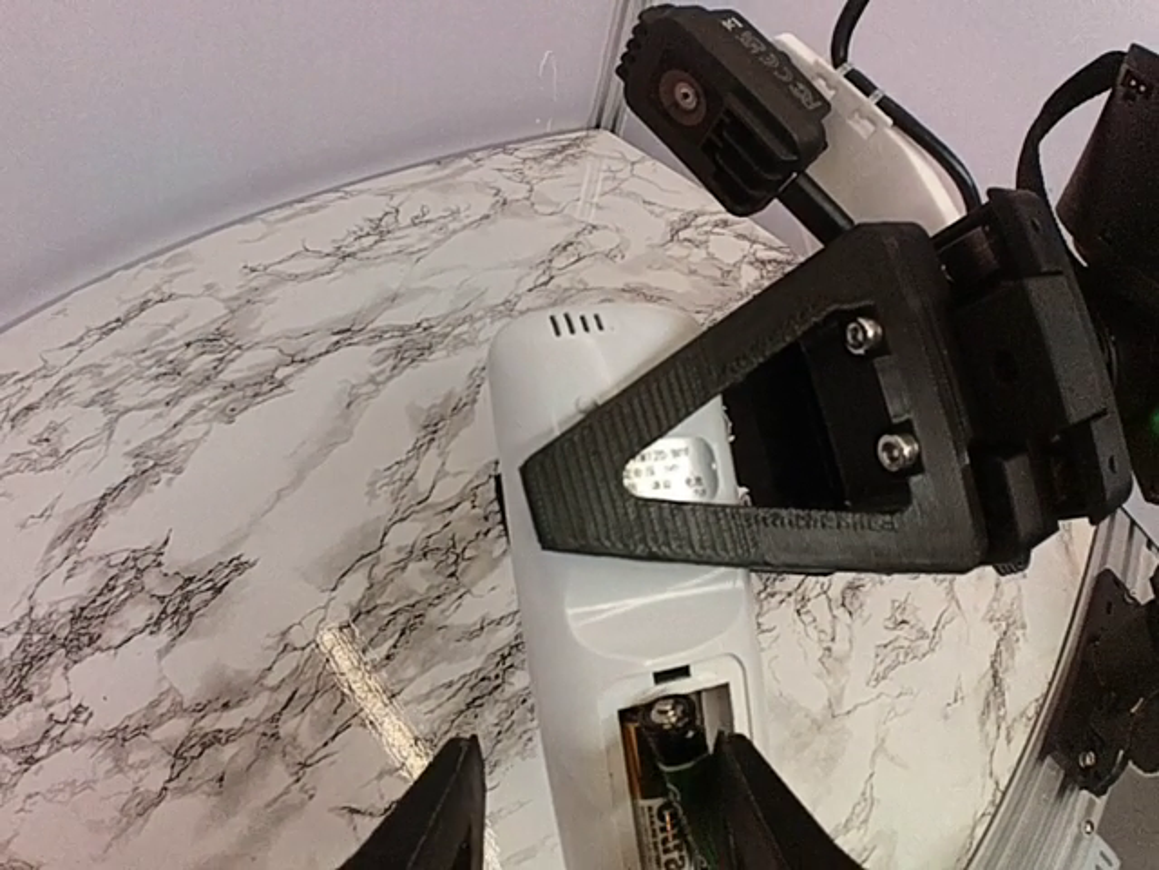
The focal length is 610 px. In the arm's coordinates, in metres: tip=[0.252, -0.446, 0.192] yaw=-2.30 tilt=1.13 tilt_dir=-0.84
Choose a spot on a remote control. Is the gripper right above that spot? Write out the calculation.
Remote control: pixel (618, 599)
Where the gripper would land: (590, 771)
Error right in the image: about 0.002 m
Error up in the image: about 0.027 m
Image right, in the arm's axes = (cos(yaw), sin(yaw)) = (cos(-2.30), sin(-2.30)) = (-0.666, -0.746)
Image up, in the arm's axes = (-sin(yaw), cos(yaw)) = (0.746, -0.666)
Move = error right * image right + error up * image up = 0.002 * (-0.666, -0.746) + 0.027 * (0.746, -0.666) = (0.019, -0.019) m
Target = tip + move = (0.252, -0.446) + (0.019, -0.019) = (0.271, -0.465) m
Distance to move = sqrt(0.019^2 + (-0.019)^2) = 0.027 m
Lined up (within 0.02 m)? 0.027 >= 0.02, so no
